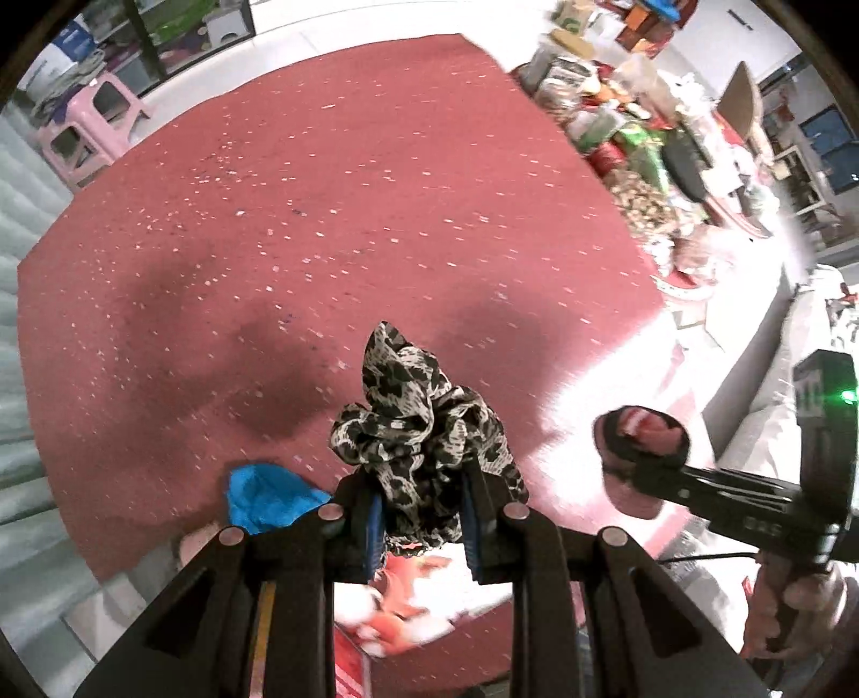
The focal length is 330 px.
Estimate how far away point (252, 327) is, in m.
0.235
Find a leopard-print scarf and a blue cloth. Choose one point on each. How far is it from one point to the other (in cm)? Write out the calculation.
Leopard-print scarf: at (424, 425), depth ≈ 10.2 cm
Blue cloth: at (267, 497), depth ≈ 21.1 cm
Difference in the image plane ≈ 14.0 cm
Depth difference = 21.1 - 10.2 = 10.9 cm
Straight-line distance = √(difference in the image plane² + depth difference²) = √(14.0² + 10.9²) = 17.7 cm
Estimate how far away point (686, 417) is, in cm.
29.8
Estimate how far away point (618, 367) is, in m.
0.283
